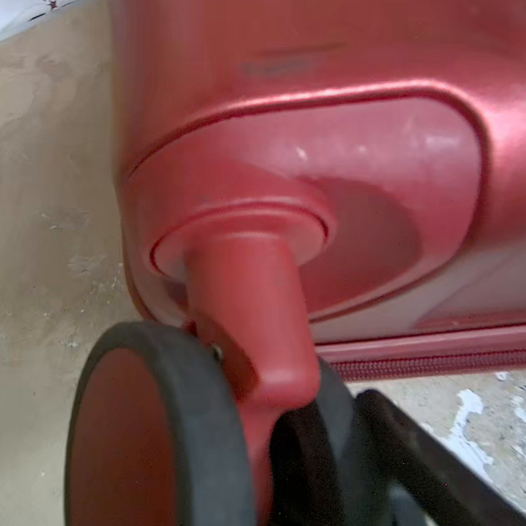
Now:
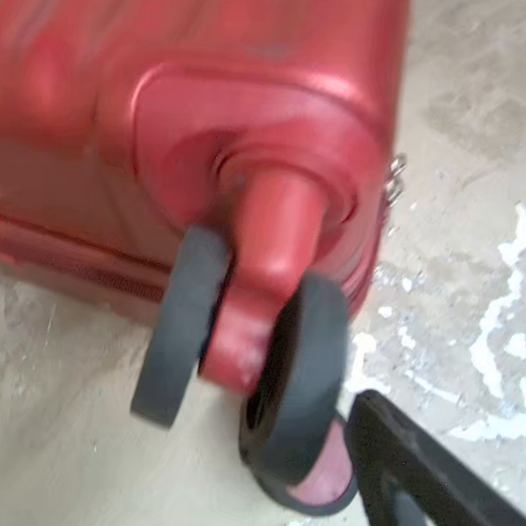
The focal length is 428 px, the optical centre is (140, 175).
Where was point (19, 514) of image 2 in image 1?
[59, 474]
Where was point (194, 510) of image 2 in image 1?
hidden
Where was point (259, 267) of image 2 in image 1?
moved
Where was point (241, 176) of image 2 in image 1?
moved
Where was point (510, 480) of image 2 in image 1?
out of view
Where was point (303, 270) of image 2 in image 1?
moved
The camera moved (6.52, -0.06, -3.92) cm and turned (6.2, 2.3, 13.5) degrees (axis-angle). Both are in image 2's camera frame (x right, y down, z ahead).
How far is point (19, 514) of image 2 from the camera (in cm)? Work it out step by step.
Same point in image 1: (59, 474)
Lens distortion: small, but non-square pixels can throw off triangulation
Estimated depth ≈ 28.4 cm
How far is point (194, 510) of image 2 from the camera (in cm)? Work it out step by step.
Same point in image 1: hidden, so can't triangulate
Estimated depth ≈ 26.6 cm
